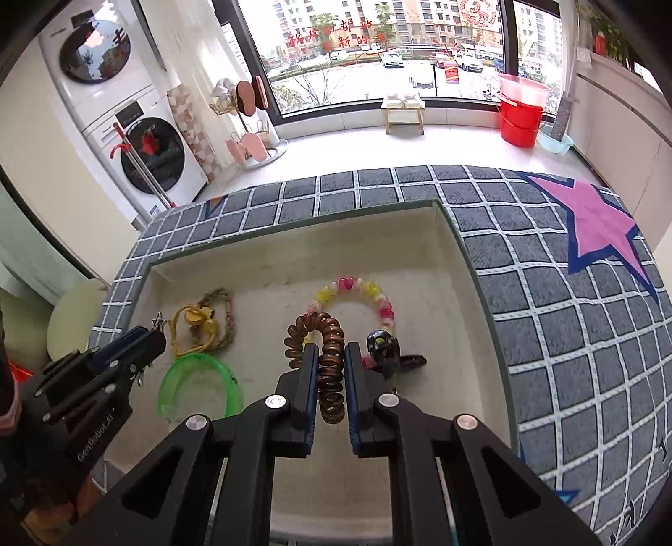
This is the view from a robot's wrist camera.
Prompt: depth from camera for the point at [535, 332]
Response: Approximately 5.4 in.

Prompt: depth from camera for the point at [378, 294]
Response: Approximately 6.9 in.

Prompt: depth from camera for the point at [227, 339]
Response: Approximately 7.2 in.

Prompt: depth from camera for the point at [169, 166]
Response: Approximately 48.5 in.

